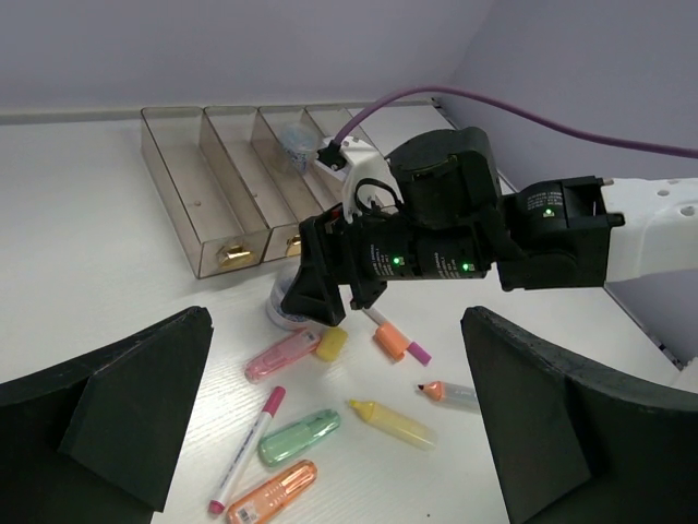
The distance between the camera and the pink marker at (281, 354) comes out to 44.4 centimetres.
Between the orange marker at (275, 495) and the thin pink pen at (248, 448), the distance is 4.6 centimetres.
Measured from the camera, the yellow marker at (392, 421) sits behind the thin pink pen at (248, 448) by 6.2 centimetres.
Looking through the camera, the surface at (392, 455) is about 43.0 centimetres away.
The photo places the grey marker at (453, 394) at a depth of 49.1 centimetres.
Of the orange marker at (275, 495) and the orange-and-pink marker at (393, 344), the one sitting further away is the orange-and-pink marker.
Of the green marker at (300, 436) and the surface at (71, 427), the shallower in depth is the surface at (71, 427).
